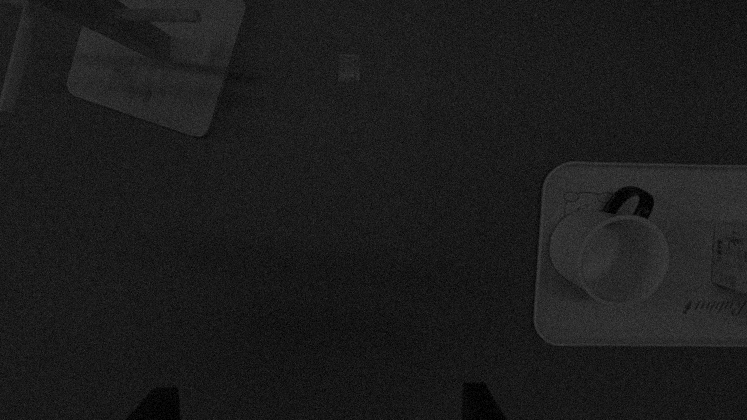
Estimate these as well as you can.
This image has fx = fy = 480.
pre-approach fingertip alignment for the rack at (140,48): left 204 mm, then up 199 mm
